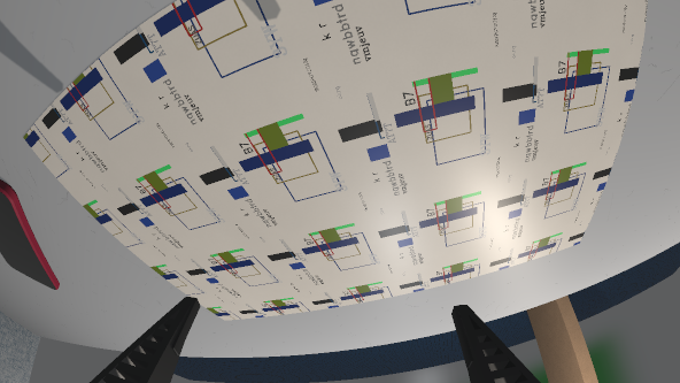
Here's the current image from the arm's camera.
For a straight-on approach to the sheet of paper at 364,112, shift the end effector 0.6 inches right and 2.2 inches up.
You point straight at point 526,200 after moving 4.1 inches right and 0.3 inches up.
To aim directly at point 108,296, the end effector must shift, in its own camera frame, down.
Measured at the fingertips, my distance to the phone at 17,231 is 9.7 inches.
